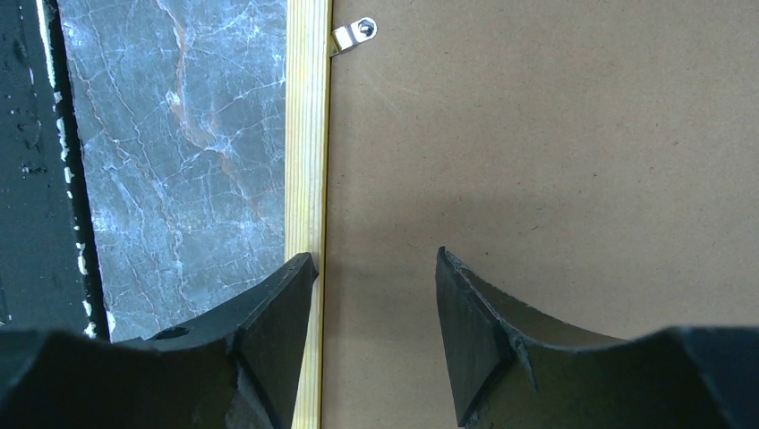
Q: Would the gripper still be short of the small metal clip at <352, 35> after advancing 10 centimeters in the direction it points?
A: Nope
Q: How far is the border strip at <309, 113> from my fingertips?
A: ~2.4 inches
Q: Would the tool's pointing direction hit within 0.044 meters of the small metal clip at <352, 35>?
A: Nope
